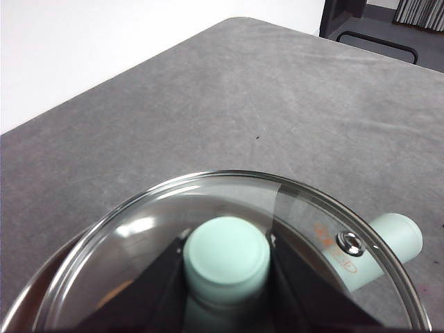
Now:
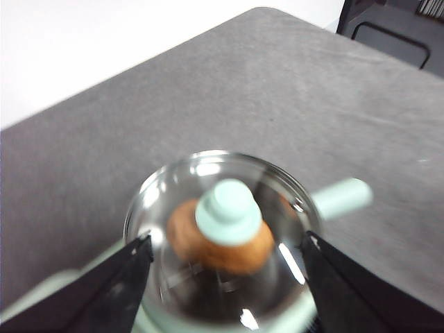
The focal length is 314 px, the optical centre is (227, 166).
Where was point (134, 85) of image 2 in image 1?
[87, 112]
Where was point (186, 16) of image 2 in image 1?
[147, 29]
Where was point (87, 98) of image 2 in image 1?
[26, 133]
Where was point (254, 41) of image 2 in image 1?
[229, 52]
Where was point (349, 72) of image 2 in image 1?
[343, 75]
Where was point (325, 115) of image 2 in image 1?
[322, 126]
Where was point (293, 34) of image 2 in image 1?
[272, 41]
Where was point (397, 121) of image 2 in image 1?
[408, 124]
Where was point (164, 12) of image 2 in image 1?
[118, 24]
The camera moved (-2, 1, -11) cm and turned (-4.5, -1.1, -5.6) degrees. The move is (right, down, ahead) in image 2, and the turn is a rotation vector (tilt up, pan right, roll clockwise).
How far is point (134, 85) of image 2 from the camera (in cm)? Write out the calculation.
In image 1: (87, 112)
Lens distortion: small
With the camera's turn undone = (87, 112) rotated by (4.5, 1.1, 5.6) degrees = (99, 73)
Parallax in x = 99 - 134 = -35 px
Pixels from centre = 99 - 227 = -128 px
Depth = (focal length * move right - pixels from centre * move ahead) / parallax = (314 * (-2) - (-128) * (-11)) / (-35) = (-628 - 1408) / (-35) = -2036 / (-35) = 58.2 cm
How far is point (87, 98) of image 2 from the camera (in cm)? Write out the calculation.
In image 1: (26, 133)
Lens distortion: small
With the camera's turn undone = (26, 133) rotated by (4.5, 1.1, 5.6) degrees = (37, 89)
Parallax in x = 37 - 87 = -50 px
Pixels from centre = 37 - 227 = -190 px
Depth = (focal length * move right - pixels from centre * move ahead) / parallax = (314 * (-2) - (-190) * (-11)) / (-50) = (-628 - 2090) / (-50) = -2718 / (-50) = 54.4 cm
